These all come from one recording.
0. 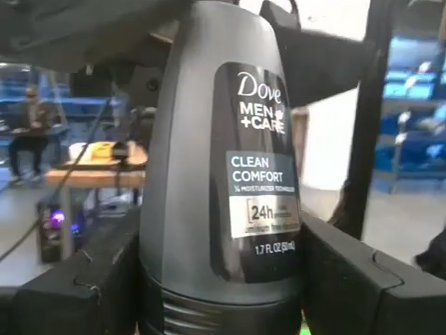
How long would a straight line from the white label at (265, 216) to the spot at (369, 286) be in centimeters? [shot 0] It comes to 2.5 cm.
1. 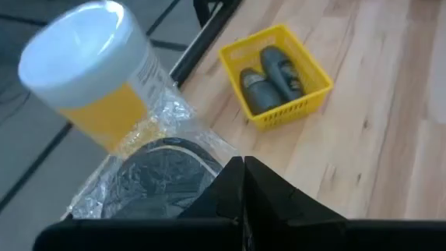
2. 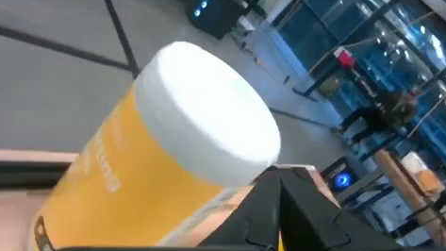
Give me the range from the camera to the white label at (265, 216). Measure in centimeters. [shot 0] It's roughly 7.8 cm from the lens.
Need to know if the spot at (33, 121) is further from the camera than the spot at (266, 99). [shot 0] yes
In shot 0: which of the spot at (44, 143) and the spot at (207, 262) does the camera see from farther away The spot at (44, 143), it's more distant.
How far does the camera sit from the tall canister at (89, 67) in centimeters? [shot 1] About 18.2 cm from the camera.
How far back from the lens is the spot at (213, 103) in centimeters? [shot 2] Approximately 19.3 cm.
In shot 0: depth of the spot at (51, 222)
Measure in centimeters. About 213.3 cm from the camera.
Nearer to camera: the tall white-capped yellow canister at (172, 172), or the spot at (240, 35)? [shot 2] The nearer one is the tall white-capped yellow canister at (172, 172).
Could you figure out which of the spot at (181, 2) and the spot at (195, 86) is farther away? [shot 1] That's the spot at (181, 2).
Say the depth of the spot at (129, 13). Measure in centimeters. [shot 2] That's 257.5 cm.
